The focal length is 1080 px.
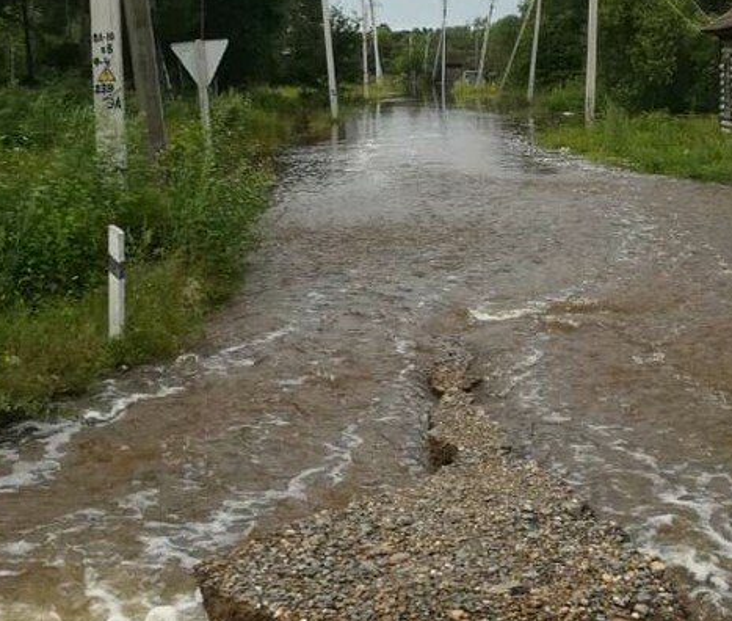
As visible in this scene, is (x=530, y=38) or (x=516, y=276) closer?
(x=516, y=276)

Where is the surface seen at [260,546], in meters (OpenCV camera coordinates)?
(-0.46, 1.05, 4.95)

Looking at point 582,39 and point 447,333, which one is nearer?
point 447,333

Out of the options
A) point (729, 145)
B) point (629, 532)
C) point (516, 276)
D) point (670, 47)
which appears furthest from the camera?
point (670, 47)

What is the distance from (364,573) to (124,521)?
1760mm

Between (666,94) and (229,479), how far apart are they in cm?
3409

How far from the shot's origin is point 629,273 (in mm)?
11543

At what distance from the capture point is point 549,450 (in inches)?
262

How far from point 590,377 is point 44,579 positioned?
14.3 feet

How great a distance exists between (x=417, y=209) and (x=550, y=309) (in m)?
7.14

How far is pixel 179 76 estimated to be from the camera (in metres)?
46.0

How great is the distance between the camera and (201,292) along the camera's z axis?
1038cm

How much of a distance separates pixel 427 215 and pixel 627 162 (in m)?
8.25

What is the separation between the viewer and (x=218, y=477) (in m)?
6.44

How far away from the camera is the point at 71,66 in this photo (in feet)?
143

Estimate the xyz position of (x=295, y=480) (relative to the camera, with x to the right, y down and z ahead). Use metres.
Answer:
(-0.40, 0.98, 6.38)

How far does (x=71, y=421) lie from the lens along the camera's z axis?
7.39 metres

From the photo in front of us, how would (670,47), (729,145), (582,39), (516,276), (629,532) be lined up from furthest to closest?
(582,39)
(670,47)
(729,145)
(516,276)
(629,532)

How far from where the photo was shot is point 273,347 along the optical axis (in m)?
9.18

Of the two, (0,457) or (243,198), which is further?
(243,198)

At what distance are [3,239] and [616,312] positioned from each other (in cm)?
547

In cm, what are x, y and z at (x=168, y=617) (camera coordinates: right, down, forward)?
(-84, 131, 480)

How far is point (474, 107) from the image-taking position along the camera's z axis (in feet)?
209
